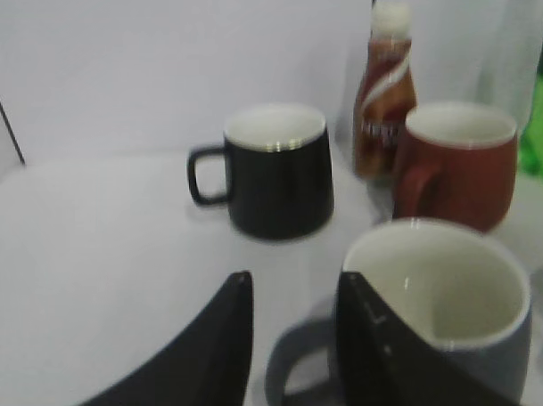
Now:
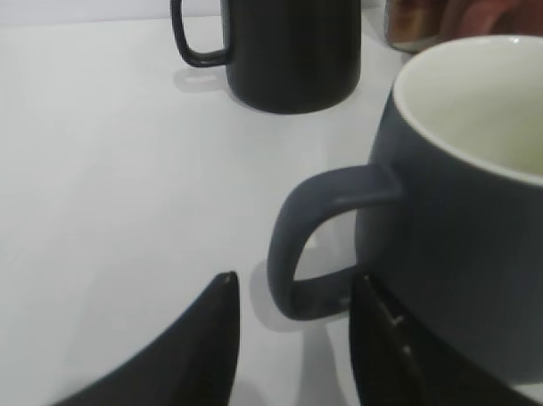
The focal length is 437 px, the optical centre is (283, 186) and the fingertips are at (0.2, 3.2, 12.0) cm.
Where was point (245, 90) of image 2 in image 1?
[243, 222]
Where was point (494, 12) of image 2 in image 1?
[423, 179]
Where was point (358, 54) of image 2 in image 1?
[331, 193]
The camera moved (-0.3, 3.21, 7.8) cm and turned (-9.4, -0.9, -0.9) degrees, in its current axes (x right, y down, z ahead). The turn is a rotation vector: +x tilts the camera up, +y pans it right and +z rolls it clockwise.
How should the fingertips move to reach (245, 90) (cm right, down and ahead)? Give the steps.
Match in image 1: (243, 222)
Lens distortion: small
With the camera's turn undone = (243, 222) rotated by (9.4, 0.9, 0.9) degrees = (250, 150)
Disparity in y = 150 - 90 = 60 px
Pixels from centre = 150 - 186 = -36 px
Depth = (focal length · move down - pixels from centre · move ahead) / disparity = (437 · 3.21 - (-36) · 7.8) / 60 = (1402.77 - (-280.8)) / 60 = 1683.57 / 60 = 28.1 cm
Right of the camera = (x - centre x) · depth / focal length = (245 - 283) · 28.1 / 437 = -2.4 cm
Down from the camera = (y - centre y) · depth / focal length = (90 - 186) · 28.1 / 437 = -6.2 cm
Offset = (right, down, depth) - fingertips = (-2.4, -6.2, 28.1) - (0.2, 3.2, 12.0) = (-2.6, -9.4, 16.1) cm
If I closed now, would that point be between the fingertips? no
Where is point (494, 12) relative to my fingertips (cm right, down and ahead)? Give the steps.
Match in image 1: (423, 179)
Lens distortion: small
With the camera's turn undone = (423, 179) rotated by (9.4, 0.9, 0.9) degrees = (434, 109)
Disparity in y = 109 - 12 = 97 px
Pixels from centre = 109 - 186 = -77 px
Depth = (focal length · move down - pixels from centre · move ahead) / disparity = (437 · 3.21 - (-77) · 7.8) / 97 = (1402.77 - (-600.6)) / 97 = 2003.37 / 97 = 20.7 cm
Right of the camera ≈ 9.8 cm
Down from the camera ≈ -8.1 cm
Offset = (right, down, depth) - fingertips = (9.8, -8.1, 20.7) - (0.2, 3.2, 12.0) = (9.6, -11.3, 8.7) cm
If I closed now, would that point be between the fingertips? no
